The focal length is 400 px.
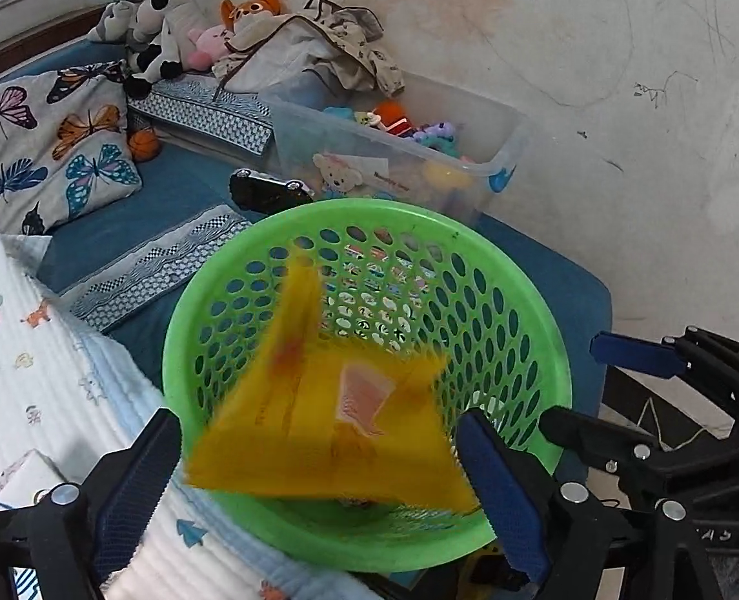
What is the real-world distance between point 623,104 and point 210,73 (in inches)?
36.84

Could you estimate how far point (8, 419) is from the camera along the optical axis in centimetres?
17.1

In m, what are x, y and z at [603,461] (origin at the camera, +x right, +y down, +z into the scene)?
(0.091, 0.060, 0.124)

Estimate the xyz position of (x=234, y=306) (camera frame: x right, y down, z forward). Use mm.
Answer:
(-100, 5, 284)

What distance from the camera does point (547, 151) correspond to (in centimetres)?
70.9

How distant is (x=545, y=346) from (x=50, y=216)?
0.973 m

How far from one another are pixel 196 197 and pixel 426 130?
0.522 meters

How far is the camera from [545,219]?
2.636ft

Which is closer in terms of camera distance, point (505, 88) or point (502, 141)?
point (505, 88)

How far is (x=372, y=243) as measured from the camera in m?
0.343

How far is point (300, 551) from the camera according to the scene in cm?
16.4

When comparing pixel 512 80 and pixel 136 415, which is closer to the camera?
pixel 136 415

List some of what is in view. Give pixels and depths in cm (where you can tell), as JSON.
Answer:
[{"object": "yellow wrapper", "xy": [317, 424]}, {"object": "green basket", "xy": [543, 333], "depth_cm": 27.5}]

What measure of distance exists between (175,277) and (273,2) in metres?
0.719

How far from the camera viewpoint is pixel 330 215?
31.4cm

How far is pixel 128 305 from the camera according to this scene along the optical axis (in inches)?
23.71

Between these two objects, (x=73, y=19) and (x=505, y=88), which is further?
(x=73, y=19)

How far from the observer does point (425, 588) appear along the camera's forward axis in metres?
0.394
